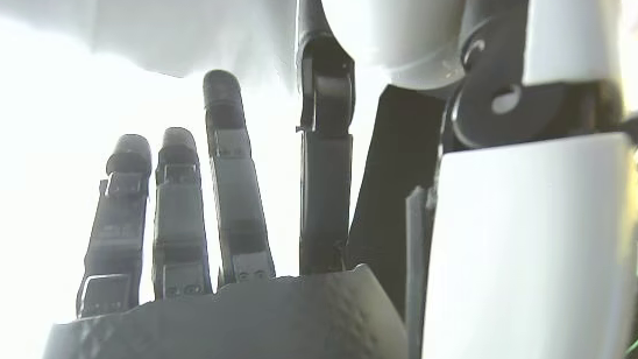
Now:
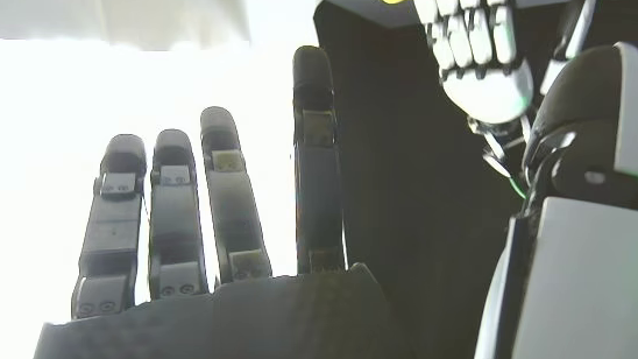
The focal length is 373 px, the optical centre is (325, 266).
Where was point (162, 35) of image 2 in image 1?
[189, 54]
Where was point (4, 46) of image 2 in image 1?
out of view
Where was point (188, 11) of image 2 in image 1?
[237, 28]
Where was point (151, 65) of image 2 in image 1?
[159, 94]
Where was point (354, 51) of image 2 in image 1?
[401, 112]
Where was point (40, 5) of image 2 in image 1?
out of view
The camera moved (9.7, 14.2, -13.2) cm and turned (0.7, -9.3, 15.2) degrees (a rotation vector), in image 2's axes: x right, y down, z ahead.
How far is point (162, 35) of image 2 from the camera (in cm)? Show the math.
In image 1: (189, 54)
Lens distortion: too large to triangulate
Depth ≈ 42.0 cm
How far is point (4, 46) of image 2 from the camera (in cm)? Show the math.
In image 1: out of view, so can't triangulate
Depth ≈ 32.2 cm
